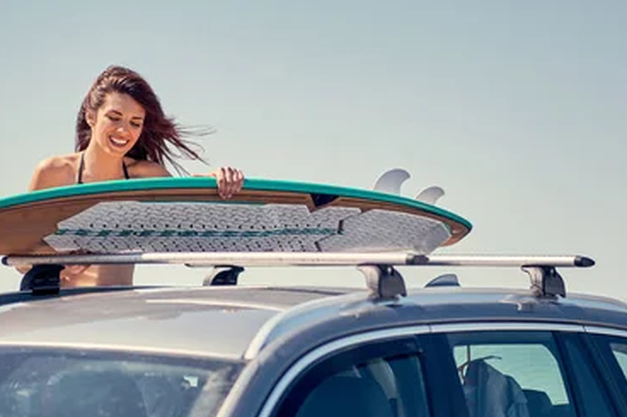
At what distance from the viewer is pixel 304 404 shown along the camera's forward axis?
12.1ft

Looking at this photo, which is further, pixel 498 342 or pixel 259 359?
pixel 498 342

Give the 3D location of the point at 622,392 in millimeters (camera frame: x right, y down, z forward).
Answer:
(934, 556, 4847)

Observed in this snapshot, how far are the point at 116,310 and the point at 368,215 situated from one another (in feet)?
5.59

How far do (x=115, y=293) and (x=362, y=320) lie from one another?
0.82m

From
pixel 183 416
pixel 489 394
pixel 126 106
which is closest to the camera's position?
pixel 183 416

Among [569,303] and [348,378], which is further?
[569,303]

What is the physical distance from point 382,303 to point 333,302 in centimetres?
17

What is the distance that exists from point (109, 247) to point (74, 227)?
0.25m

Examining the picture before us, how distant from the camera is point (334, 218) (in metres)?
5.54

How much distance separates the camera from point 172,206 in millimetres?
5222

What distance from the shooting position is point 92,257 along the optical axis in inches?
194

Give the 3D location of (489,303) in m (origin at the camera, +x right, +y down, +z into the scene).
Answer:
(0.50, 0.27, 4.53)

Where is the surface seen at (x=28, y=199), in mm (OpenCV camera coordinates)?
(-842, -25, 4723)

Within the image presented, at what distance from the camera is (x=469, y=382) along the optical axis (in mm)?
4317

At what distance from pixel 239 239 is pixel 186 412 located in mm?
2070

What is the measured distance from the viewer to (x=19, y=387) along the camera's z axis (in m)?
3.79

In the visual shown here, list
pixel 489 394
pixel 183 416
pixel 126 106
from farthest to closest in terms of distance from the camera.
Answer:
pixel 126 106 → pixel 489 394 → pixel 183 416

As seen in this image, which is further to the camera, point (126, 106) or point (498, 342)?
point (126, 106)

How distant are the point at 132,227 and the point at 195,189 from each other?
9.5 inches

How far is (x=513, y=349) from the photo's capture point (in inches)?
180

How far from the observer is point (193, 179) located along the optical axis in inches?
206

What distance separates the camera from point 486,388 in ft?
14.6
